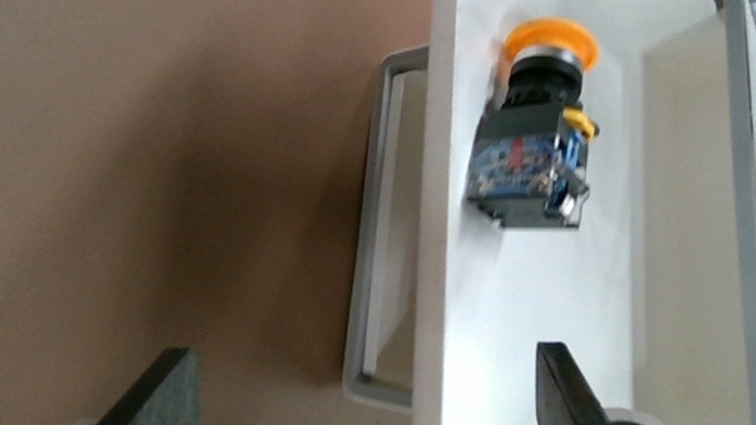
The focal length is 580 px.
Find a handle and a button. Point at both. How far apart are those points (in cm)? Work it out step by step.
Handle: pixel (379, 225), depth ≈ 47.2 cm
Button: pixel (533, 134), depth ≈ 21.2 cm
Offset in the image plane ≈ 9.9 cm
Depth offset = 47.2 - 21.2 = 26.0 cm
Straight-line distance = sqrt(offset in the image plane^2 + depth offset^2) = sqrt(9.9^2 + 26.0^2) = 27.8 cm
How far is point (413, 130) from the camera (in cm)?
50.2
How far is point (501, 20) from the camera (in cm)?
25.2
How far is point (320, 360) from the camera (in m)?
0.44
